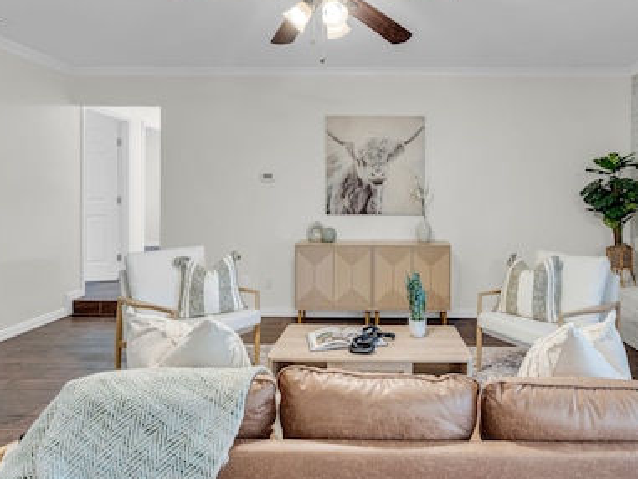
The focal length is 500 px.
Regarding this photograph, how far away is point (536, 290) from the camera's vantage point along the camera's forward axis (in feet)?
11.2

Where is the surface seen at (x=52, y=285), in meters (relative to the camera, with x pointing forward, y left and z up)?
(5.30, 2.53, -0.42)

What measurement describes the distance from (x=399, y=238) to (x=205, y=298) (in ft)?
6.93

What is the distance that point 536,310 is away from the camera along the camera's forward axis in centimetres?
340

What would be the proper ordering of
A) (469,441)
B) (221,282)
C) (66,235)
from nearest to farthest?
(469,441)
(221,282)
(66,235)

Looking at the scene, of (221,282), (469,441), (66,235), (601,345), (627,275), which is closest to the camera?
(469,441)

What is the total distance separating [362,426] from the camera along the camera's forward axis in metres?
1.36

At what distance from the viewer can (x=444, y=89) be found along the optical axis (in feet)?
16.0

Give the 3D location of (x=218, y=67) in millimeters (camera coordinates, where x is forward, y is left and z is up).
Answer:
(5081, 982, 1729)

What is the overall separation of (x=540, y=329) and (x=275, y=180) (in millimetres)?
2981

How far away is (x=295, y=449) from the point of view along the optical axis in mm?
1326

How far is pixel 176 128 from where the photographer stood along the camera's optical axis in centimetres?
526

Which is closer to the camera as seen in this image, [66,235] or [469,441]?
[469,441]

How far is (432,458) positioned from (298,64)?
4.25m

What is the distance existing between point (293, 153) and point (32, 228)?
8.10 ft

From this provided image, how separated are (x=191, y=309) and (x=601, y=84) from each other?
14.2 ft

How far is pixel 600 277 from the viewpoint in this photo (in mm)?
3320

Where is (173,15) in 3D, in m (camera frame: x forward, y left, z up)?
(3.57, 1.00, 1.57)

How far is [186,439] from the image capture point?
131 centimetres

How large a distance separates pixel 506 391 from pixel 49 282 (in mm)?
4946

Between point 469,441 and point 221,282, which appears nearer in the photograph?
point 469,441

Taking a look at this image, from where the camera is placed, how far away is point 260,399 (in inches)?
56.2

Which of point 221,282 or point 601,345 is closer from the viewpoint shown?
point 601,345
